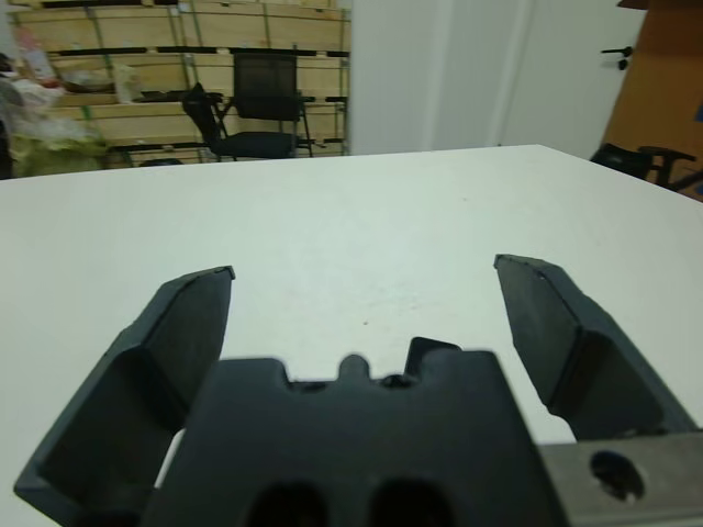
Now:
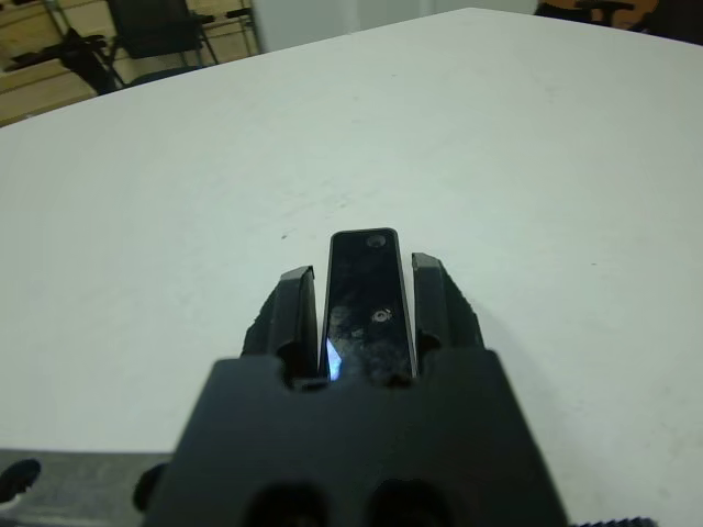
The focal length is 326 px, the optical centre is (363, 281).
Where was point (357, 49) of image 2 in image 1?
[437, 172]
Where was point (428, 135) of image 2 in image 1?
[486, 263]
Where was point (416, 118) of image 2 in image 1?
[478, 245]
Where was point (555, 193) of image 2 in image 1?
hidden
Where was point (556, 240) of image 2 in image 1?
hidden
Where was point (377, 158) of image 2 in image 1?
[442, 274]
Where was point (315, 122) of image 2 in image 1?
[397, 231]
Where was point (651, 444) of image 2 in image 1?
out of view
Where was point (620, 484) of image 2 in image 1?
out of view
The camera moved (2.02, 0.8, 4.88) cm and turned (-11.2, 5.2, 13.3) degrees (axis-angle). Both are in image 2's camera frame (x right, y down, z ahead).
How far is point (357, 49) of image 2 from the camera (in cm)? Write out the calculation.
Same point in image 1: (437, 172)
Lens distortion: small
Corrected for the turn = (437, 172) rotated by (11.2, -5.2, -13.3) degrees = (375, 85)
Shift in y = 85 - 49 = 36 px
Pixels from centre = 85 - 281 = -196 px
Depth = (focal length * move down - pixels from centre * move ahead) / shift = (326 * 0.8 - (-196) * 4.88) / 36 = (260.8 - (-956.48)) / 36 = 1217.28 / 36 = 33.8 cm
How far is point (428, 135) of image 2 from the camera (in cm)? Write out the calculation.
Same point in image 1: (486, 263)
Lens distortion: small
Corrected for the turn = (486, 263) rotated by (11.2, -5.2, -13.3) degrees = (443, 174)
Shift in y = 174 - 135 = 39 px
Pixels from centre = 174 - 281 = -107 px
Depth = (focal length * move down - pixels from centre * move ahead) / shift = (326 * 0.8 - (-107) * 4.88) / 39 = (260.8 - (-522.16)) / 39 = 782.96 / 39 = 20.1 cm
